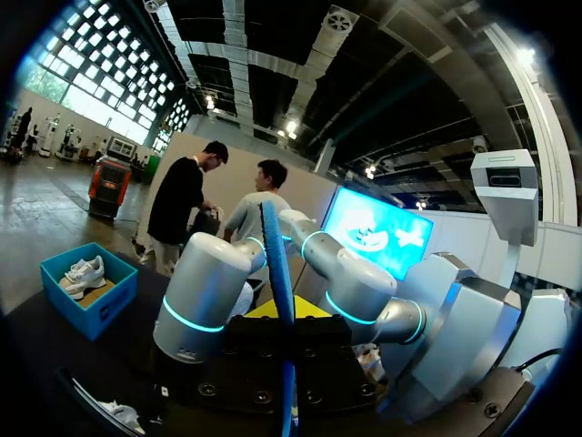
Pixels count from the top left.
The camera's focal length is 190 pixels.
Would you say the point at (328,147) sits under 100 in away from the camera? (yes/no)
No
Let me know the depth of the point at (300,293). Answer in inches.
Approximately 88.9 in
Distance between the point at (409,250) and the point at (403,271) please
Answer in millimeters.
Approximately 209 mm
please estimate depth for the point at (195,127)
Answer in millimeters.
Approximately 6790 mm
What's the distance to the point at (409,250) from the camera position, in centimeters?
Approximately 155.5 cm
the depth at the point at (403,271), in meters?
Approximately 1.569 m
